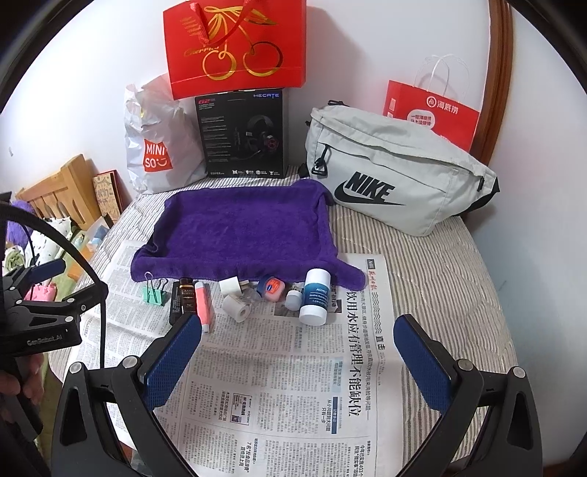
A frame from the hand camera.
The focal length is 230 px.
Q1. What's the distance to the red paper bag at (433, 113) from the camera position? I need it in meters. Reply in plain English.
A1. The red paper bag at (433, 113) sits 0.376 m from the camera.

Q2. What's the distance to the white-and-blue bottle from the camera position? I need it in meters. Reply in plain English.
A2. The white-and-blue bottle sits 0.292 m from the camera.

Q3. What's the distance to the purple towel from the camera position? I need it in meters. Reply in plain English.
A3. The purple towel sits 0.418 m from the camera.

Q4. What's the distance to the green binder clip from the camera position? I need it in meters. Reply in plain English.
A4. The green binder clip sits 0.303 m from the camera.

Q5. What's the distance to the grey Nike bag at (396, 172) from the camera position? I need it in meters. Reply in plain English.
A5. The grey Nike bag at (396, 172) sits 0.371 m from the camera.

Q6. What's the distance to the white charger plug from the camera position? I need it in meters. Reply in plain English.
A6. The white charger plug sits 0.310 m from the camera.

Q7. Find the depth of the dark brown tube at (186, 295). I need it in meters. Reply in plain English.
A7. In camera coordinates, the dark brown tube at (186, 295) has a depth of 0.307 m.

Q8. Does the white-and-blue bottle measure less than 0.07 m from side to side?
A8. yes

